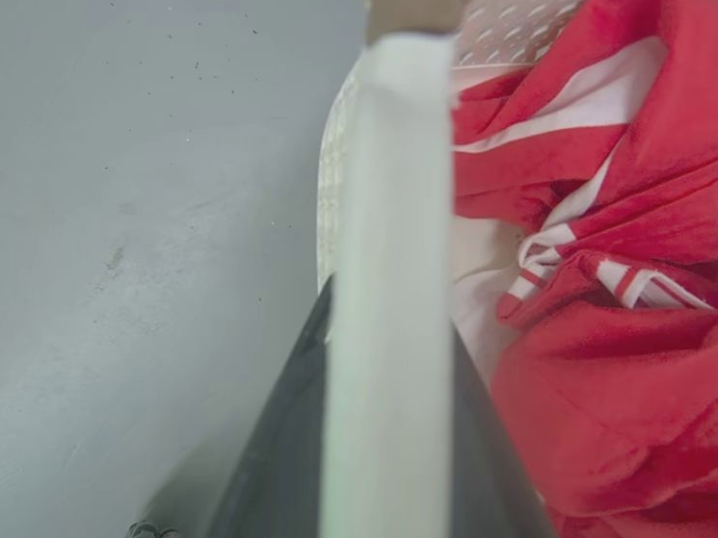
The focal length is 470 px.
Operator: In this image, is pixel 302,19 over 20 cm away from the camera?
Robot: yes
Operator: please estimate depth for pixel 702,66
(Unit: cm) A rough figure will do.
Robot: 15
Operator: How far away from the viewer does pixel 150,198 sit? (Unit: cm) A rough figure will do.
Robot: 40
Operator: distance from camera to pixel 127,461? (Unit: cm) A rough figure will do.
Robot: 42
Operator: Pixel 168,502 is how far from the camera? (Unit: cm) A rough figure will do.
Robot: 43
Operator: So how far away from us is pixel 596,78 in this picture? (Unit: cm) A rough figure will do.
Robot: 17
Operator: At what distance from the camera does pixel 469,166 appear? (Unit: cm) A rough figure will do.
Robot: 20
